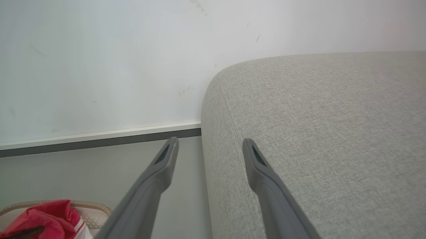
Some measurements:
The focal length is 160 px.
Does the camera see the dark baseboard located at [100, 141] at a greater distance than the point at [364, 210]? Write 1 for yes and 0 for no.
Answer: 1
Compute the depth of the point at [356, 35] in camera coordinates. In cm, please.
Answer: 46.3 cm
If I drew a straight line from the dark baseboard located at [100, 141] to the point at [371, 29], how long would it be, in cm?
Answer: 98.6 cm
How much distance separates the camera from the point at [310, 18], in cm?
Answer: 42.2 cm
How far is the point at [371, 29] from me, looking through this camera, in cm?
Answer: 45.4 cm
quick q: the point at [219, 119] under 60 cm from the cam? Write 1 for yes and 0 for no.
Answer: 1
